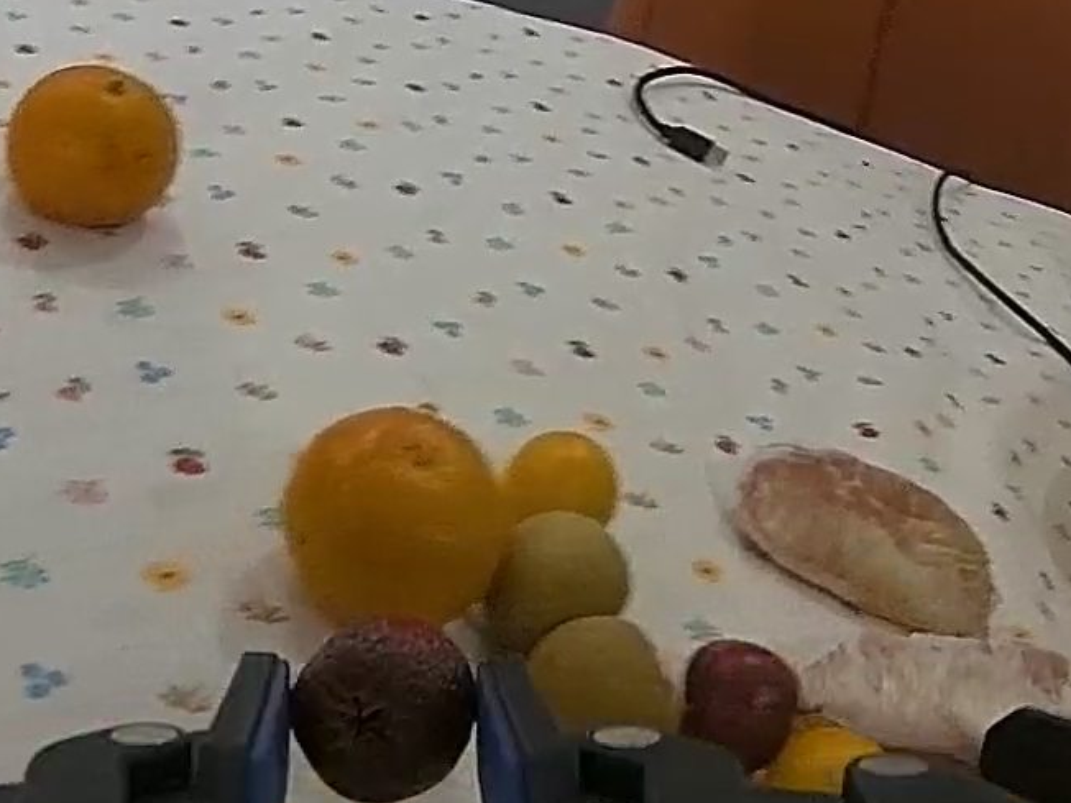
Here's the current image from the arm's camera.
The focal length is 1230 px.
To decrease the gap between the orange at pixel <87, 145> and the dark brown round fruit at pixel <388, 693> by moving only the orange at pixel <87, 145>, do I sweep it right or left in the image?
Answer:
right
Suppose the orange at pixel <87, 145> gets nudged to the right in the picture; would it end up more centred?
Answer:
yes
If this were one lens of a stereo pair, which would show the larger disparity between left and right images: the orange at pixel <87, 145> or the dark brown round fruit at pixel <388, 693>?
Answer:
the dark brown round fruit
